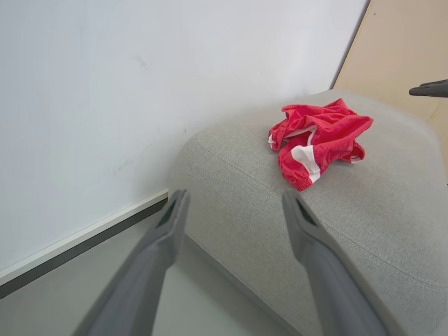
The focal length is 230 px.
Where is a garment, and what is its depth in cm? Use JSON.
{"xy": [319, 129], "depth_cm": 37.0}
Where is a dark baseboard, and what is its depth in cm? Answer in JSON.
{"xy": [83, 248], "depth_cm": 54.7}
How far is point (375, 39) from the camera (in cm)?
122.0
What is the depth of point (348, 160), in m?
0.429
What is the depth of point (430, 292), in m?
0.302
